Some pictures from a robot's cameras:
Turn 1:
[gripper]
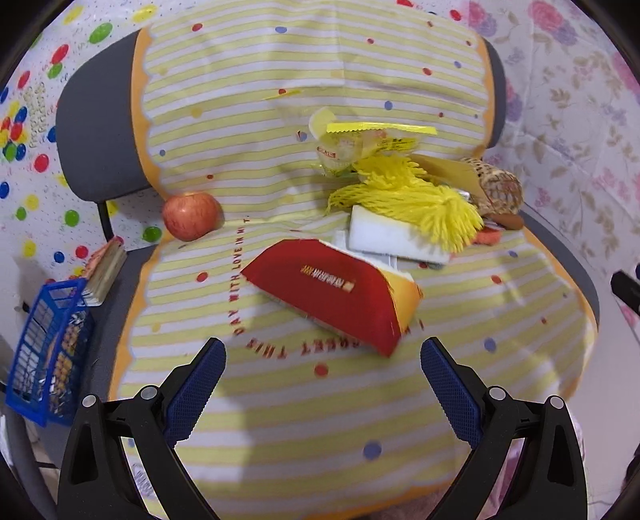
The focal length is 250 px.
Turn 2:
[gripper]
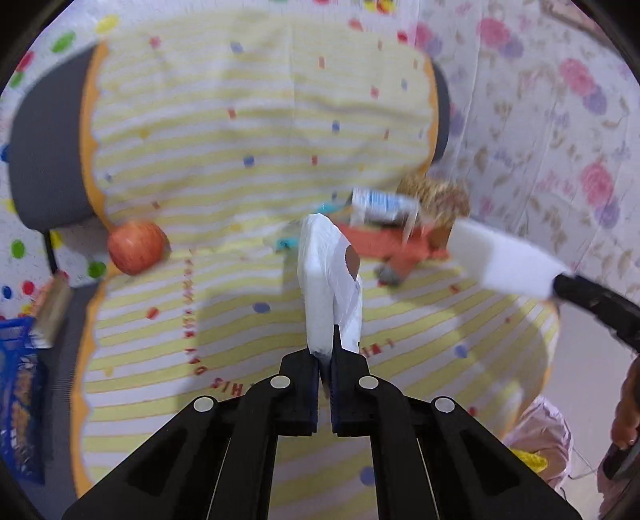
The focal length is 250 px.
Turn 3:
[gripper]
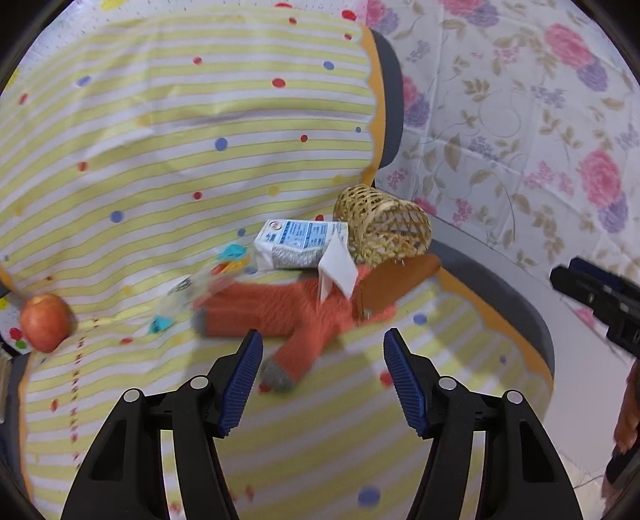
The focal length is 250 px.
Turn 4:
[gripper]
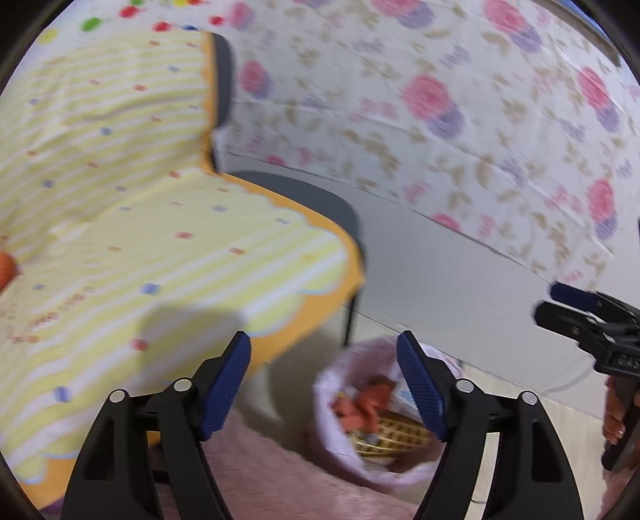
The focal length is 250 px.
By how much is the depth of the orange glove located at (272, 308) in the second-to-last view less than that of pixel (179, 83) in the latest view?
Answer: 7.9 cm
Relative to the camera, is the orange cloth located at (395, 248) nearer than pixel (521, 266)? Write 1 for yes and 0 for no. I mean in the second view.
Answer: 0
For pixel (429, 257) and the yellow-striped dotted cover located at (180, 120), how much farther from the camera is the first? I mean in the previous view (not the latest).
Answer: ~9.5 cm
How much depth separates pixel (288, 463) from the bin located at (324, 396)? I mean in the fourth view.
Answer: ~11.4 cm
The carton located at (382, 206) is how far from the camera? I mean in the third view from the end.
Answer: ~36.9 cm
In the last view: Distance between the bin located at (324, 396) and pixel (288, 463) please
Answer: ~12.6 cm
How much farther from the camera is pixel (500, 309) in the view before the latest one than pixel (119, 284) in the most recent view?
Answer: 5.3 cm
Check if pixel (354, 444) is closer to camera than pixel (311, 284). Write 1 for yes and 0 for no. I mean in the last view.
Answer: 0
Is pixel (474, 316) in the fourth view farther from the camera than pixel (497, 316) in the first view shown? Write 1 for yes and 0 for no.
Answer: 1
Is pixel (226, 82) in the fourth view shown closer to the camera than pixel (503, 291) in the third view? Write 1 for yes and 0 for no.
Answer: 0
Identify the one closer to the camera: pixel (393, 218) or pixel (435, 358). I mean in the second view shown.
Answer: pixel (435, 358)
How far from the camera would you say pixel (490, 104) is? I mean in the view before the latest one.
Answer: ~31.8 cm
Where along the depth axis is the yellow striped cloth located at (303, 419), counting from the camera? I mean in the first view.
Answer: ~14.4 cm
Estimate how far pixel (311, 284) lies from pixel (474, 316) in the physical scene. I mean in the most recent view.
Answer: ~59.3 cm
